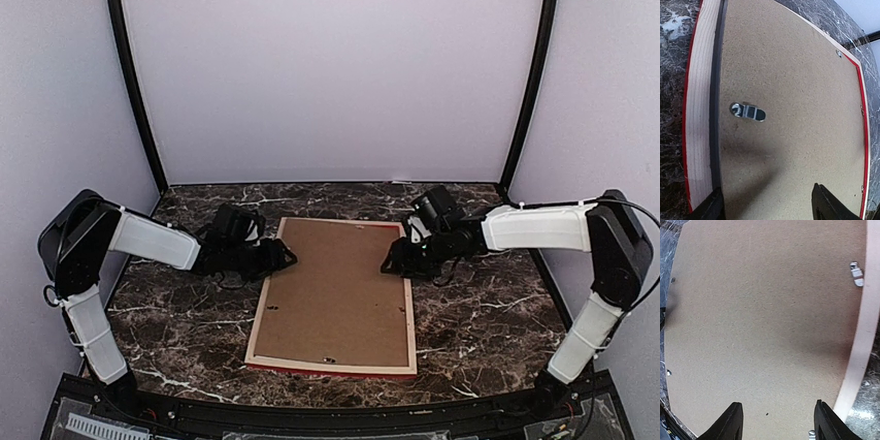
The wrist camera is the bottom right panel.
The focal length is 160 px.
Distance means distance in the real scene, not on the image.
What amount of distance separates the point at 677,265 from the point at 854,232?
28.5 centimetres

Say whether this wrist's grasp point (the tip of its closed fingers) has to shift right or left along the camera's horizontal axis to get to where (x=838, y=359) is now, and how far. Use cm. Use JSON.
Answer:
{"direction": "right", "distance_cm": 5.2}

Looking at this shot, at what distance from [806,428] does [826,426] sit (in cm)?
9.1

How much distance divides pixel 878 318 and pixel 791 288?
83 mm

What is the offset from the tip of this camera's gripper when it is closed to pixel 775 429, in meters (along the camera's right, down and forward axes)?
(-0.001, 0.063, 0.064)

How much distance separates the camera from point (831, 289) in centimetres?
12.3

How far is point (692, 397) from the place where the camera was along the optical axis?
23.4 cm

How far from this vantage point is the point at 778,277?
0.146 metres

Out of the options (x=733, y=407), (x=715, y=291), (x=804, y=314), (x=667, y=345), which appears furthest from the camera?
(x=667, y=345)

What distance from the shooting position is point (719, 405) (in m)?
0.199

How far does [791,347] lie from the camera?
143 mm

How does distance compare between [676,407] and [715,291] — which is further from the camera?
[676,407]

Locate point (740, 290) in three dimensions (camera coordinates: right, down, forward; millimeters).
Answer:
(-33, -44, 169)

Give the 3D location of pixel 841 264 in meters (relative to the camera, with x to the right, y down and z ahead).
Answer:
(0.061, -0.056, 0.117)

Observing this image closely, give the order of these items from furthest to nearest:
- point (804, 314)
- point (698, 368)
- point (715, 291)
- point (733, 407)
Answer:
point (698, 368), point (715, 291), point (804, 314), point (733, 407)

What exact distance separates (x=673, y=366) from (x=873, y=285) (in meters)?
0.327

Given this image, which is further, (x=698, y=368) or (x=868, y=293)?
(x=698, y=368)

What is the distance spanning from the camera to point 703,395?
0.215 meters

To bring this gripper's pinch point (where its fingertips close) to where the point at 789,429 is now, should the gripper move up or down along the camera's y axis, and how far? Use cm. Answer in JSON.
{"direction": "down", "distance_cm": 5.7}

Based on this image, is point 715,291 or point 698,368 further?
point 698,368

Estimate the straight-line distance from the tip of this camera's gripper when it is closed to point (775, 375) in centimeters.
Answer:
5.9

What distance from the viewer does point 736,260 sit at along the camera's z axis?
0.171m

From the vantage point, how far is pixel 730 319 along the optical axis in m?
0.178

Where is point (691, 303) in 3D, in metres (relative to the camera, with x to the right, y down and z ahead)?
(-0.118, -0.039, 0.215)

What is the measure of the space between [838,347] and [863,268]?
0.231 ft

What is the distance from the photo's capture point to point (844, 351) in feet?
0.393

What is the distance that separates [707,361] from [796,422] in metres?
0.138
